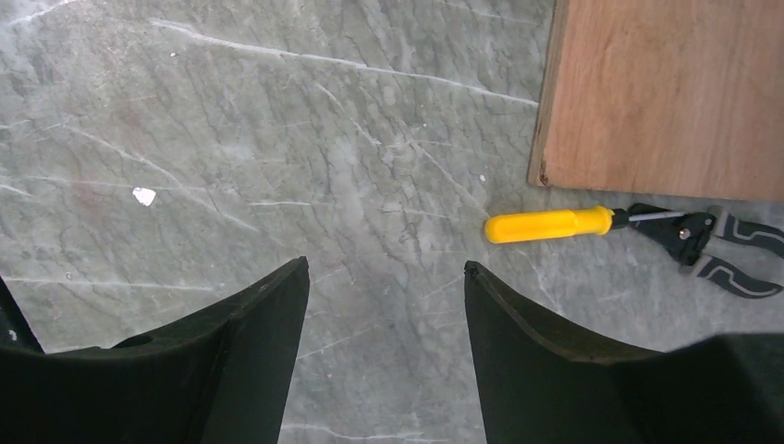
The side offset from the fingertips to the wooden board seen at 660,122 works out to 169 millimetres right.
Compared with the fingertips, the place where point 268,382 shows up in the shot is lower.
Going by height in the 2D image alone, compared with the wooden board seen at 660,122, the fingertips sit lower.
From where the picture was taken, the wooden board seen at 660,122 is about 250 millimetres away.
